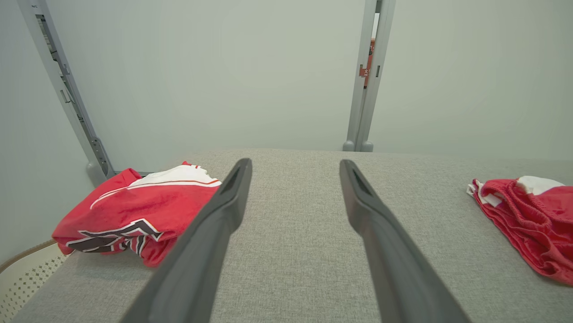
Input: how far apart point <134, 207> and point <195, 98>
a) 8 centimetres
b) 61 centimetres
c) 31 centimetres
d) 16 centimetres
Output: b)
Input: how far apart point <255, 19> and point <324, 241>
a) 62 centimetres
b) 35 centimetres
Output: a)
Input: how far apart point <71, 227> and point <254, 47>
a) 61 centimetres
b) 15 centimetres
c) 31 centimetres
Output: a)
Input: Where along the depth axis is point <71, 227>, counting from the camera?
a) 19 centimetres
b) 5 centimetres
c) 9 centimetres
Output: a)
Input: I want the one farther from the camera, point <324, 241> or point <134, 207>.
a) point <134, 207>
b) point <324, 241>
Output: b)
